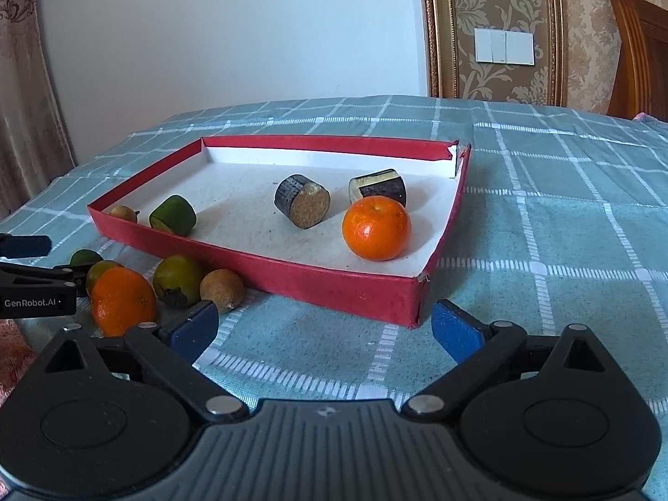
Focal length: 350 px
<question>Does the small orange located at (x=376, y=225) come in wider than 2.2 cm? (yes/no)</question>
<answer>yes</answer>
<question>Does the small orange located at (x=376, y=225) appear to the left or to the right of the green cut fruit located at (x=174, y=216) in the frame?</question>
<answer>right</answer>
